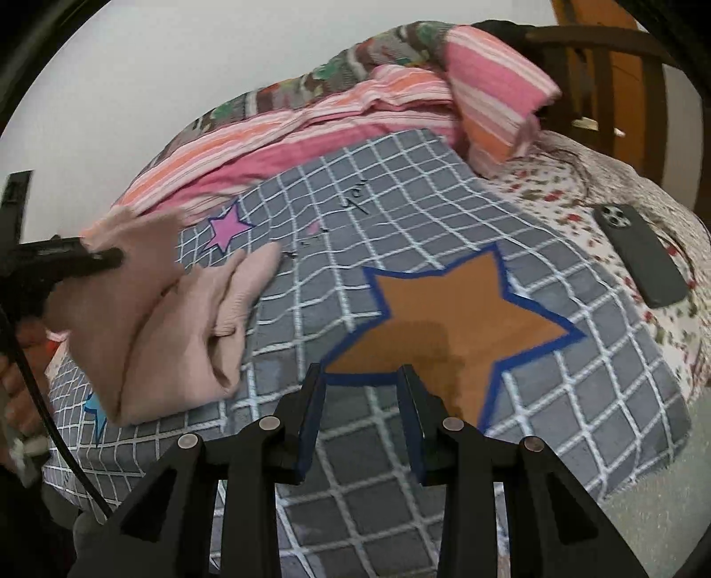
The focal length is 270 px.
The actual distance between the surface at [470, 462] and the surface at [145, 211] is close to 70.1 centimetres.
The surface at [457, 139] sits 43.5 centimetres from the camera.
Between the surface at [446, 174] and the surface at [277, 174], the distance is 29.4 centimetres.
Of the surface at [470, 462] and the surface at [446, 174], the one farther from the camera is the surface at [446, 174].
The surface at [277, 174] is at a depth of 44.3 centimetres.
